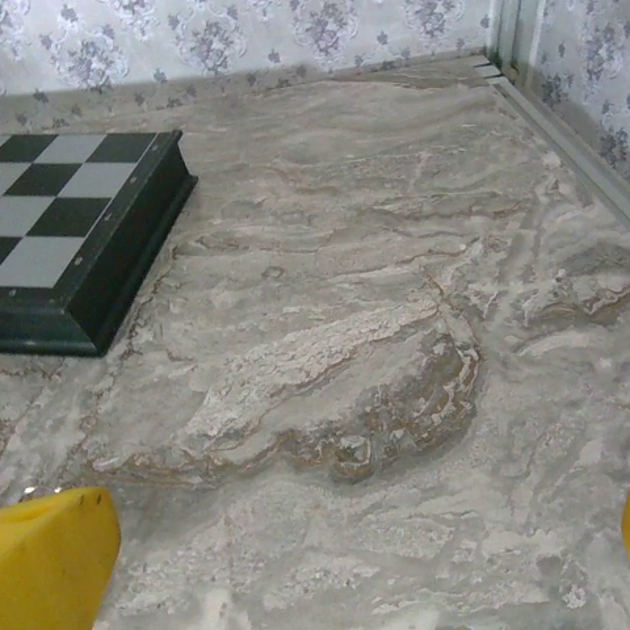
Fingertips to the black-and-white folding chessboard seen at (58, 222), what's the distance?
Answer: 305 mm
